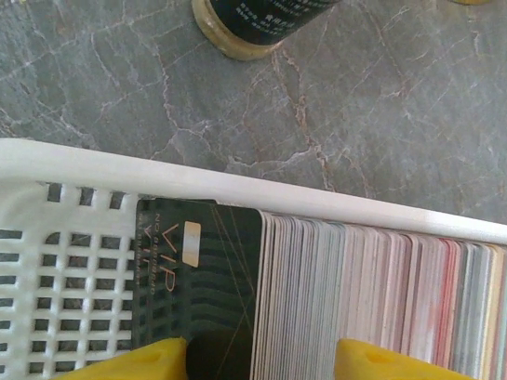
With a barrier placed midway between the credit cards at (381, 297) and the black VIP card at (200, 269), which side of it in the image, left or right, would the arm reach to grab the black VIP card at (200, 269)?
Left
Using pixel coordinates with the origin at the top-left corner, does the credit cards at (381, 297) have a larger x value than the black VIP card at (200, 269)?
Yes
